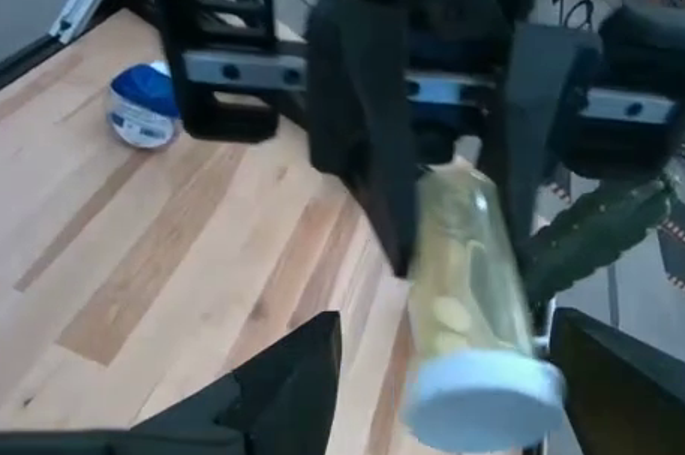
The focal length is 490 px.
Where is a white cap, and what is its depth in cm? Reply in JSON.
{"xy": [486, 394], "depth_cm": 7.9}
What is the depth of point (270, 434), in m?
0.065
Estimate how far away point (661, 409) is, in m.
0.066
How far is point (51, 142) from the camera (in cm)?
48.2
